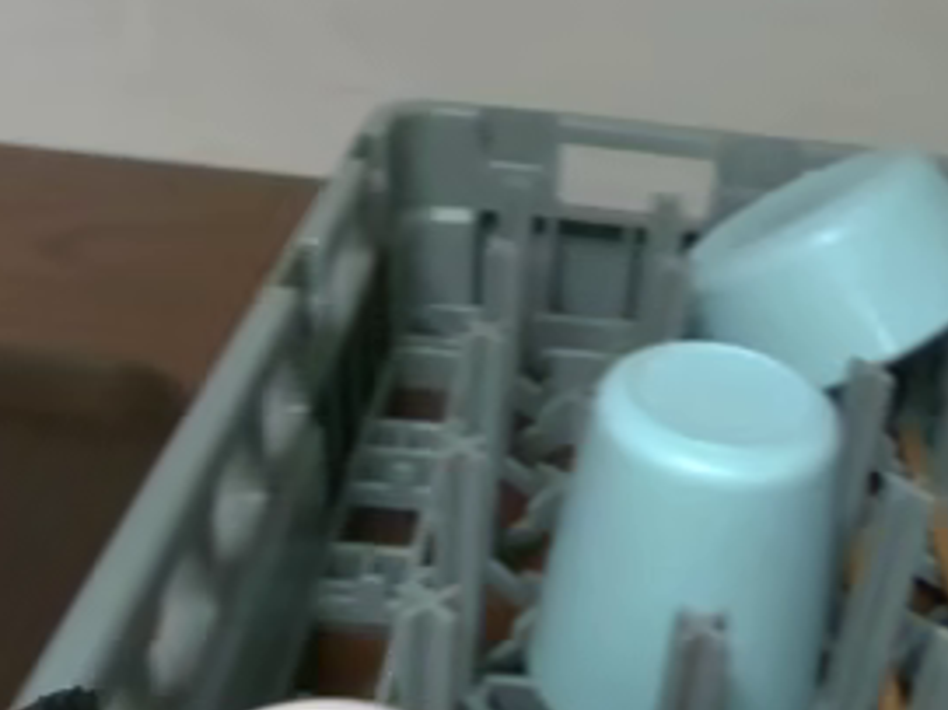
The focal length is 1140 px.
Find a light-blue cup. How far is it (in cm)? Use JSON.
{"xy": [697, 512], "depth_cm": 24.1}
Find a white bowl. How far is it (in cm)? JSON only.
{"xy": [851, 264], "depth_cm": 35.3}
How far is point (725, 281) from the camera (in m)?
0.371
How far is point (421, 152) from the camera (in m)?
0.438
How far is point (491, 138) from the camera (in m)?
0.446
